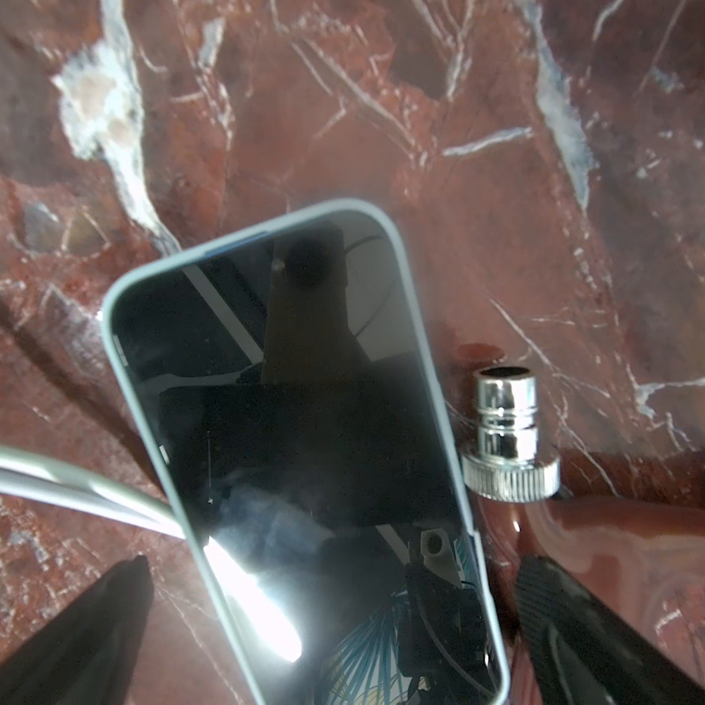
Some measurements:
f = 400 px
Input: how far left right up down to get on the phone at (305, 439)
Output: Go 7 mm left and 23 mm up.
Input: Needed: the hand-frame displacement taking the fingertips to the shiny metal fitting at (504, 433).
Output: I'd say 43 mm right, 26 mm up and 17 mm forward.
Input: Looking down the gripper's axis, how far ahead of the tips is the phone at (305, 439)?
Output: 19 mm more.
